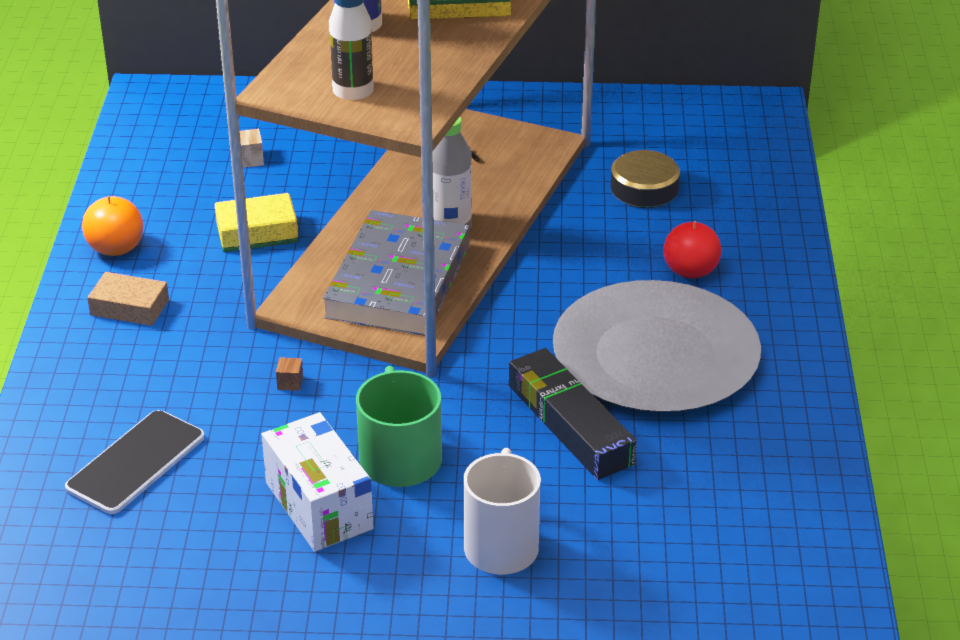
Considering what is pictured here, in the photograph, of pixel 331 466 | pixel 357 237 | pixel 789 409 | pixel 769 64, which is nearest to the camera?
pixel 331 466

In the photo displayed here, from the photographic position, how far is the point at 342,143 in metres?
2.516

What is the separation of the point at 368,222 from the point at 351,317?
0.510ft

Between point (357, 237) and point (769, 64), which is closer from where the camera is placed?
point (357, 237)

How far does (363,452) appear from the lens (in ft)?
6.586

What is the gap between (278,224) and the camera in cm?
232.2

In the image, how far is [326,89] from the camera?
2.053 m

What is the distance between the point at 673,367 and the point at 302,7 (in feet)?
2.554

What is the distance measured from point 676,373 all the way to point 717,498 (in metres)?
0.197

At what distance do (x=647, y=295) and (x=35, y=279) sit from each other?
5.618 ft

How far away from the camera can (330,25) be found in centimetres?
199.7

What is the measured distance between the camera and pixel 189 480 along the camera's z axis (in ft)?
6.619

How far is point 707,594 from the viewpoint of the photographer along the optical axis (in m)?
1.891

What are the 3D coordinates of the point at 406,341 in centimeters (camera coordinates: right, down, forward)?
(-8.2, 2.4, 217.5)

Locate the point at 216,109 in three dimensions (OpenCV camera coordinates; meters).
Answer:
(-0.349, -0.279, 2.581)

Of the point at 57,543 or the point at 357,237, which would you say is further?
the point at 357,237

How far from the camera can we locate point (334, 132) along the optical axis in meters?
2.002
